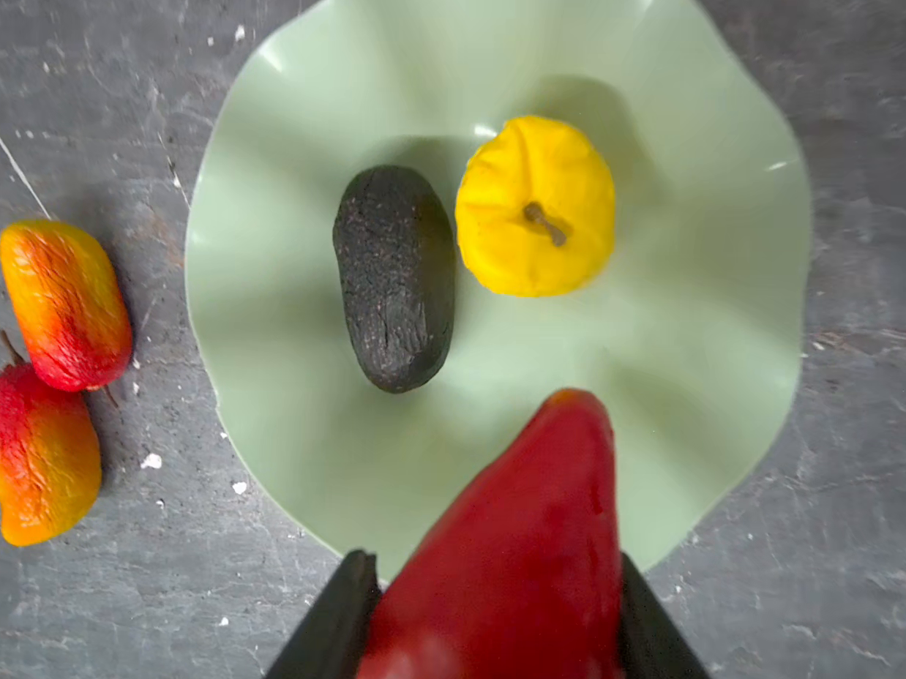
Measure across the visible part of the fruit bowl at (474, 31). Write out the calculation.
Physical size ≈ 22.8 cm
Edge pixels: (186, 265), (809, 244)
Apparent size = √((809 - 186)² + (265 - 244)²) = 623 px
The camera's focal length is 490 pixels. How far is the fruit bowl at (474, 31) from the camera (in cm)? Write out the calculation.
Distance = focal length · physical size / apparent size = 490 · 22.8 / 623 = 17.9 cm
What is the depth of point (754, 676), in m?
0.237
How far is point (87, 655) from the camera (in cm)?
28.2
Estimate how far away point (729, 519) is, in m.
0.232
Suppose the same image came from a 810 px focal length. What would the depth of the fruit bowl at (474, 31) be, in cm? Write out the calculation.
Distance = focal length · physical size / apparent size = 810 · 22.8 / 623 = 29.6 cm
